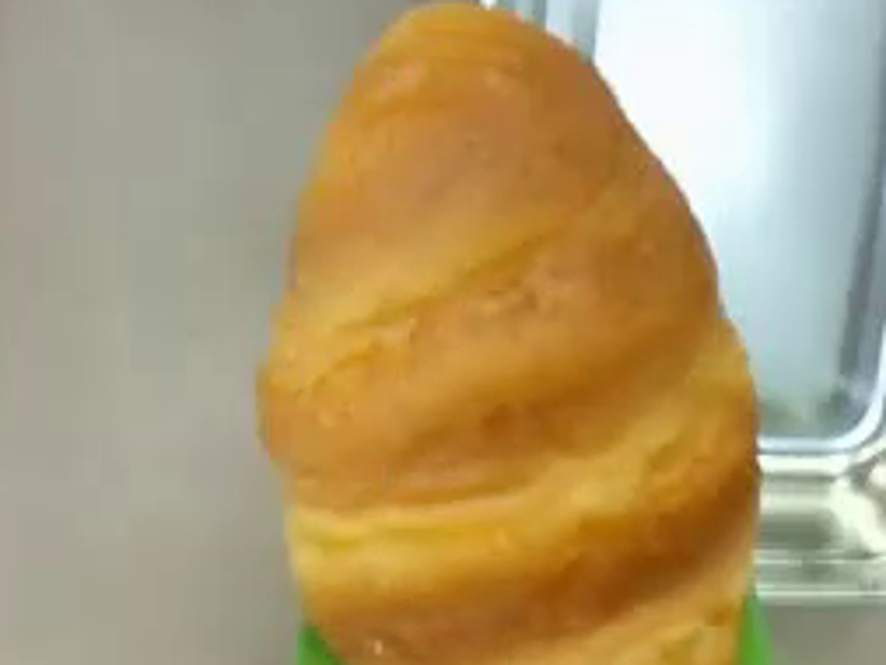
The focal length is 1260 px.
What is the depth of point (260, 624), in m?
0.33
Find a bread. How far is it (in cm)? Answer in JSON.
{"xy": [509, 390], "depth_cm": 10.4}
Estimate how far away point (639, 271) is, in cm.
10.8
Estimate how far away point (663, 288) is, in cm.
10.9
